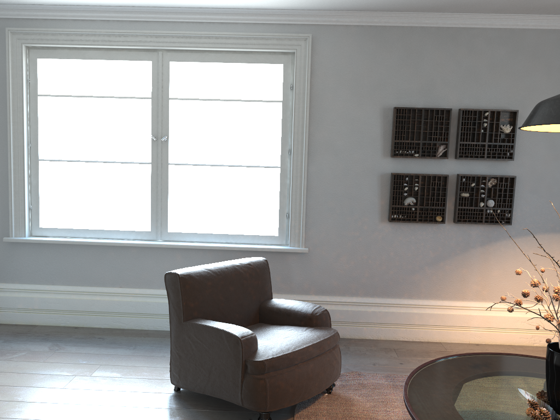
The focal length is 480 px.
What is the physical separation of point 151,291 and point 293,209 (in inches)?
56.9

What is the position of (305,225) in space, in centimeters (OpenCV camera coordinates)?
(22, 16, 418)

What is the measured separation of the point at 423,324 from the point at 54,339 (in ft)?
10.1

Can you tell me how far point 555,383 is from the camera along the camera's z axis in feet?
6.51

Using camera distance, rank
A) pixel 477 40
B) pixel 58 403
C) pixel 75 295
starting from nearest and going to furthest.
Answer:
pixel 58 403 → pixel 477 40 → pixel 75 295

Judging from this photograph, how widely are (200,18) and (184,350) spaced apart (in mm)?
2665

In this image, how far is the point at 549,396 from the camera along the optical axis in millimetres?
2029

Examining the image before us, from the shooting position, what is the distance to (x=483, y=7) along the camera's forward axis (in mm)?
3759

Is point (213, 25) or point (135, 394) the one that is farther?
point (213, 25)

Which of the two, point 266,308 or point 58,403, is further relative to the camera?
point 266,308

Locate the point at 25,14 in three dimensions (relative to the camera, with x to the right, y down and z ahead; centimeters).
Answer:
(-214, -162, 408)

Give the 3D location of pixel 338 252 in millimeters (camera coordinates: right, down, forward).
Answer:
(503, 398, 4185)

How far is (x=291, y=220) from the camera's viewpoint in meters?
4.16

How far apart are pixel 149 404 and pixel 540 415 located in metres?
2.13

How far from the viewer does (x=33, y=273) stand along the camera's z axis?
4302mm

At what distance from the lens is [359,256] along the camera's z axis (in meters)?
4.18

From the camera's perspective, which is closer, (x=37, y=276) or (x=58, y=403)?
(x=58, y=403)

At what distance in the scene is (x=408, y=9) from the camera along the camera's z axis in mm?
3837

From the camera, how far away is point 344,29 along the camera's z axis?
4.02 m

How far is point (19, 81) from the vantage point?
414 cm

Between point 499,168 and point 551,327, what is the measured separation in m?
1.43

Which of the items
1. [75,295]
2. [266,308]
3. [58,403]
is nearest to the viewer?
[58,403]

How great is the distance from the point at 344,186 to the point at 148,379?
214cm
